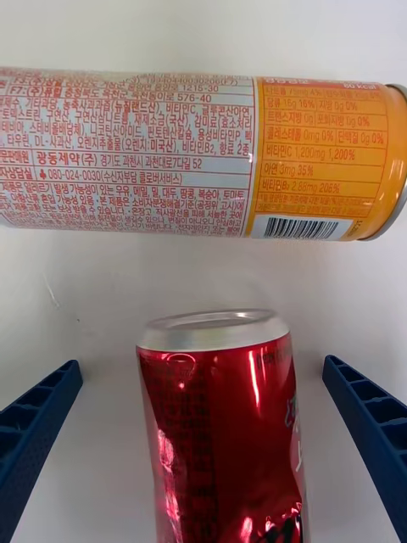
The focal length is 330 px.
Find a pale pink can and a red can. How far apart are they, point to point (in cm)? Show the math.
Pale pink can: at (126, 153), depth ≈ 9.1 cm
Red can: at (225, 424), depth ≈ 9.1 cm
Offset in the image plane ≈ 8.0 cm
Depth offset = 9.1 − 9.1 = 0.0 cm
Total distance = √(offset in the image plane² + depth offset²) = √(8.0² + 0.0²) = 8.0 cm
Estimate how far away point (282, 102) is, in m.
0.09
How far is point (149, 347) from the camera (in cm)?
9.9
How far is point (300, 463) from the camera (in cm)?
10.3
